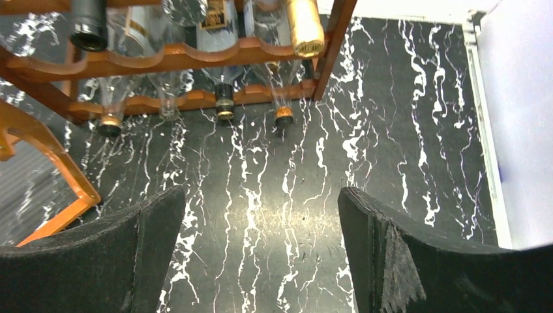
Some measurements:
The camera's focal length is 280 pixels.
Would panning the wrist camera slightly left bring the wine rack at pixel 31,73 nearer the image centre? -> yes
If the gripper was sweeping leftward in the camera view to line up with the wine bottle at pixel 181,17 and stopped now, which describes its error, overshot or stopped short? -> stopped short
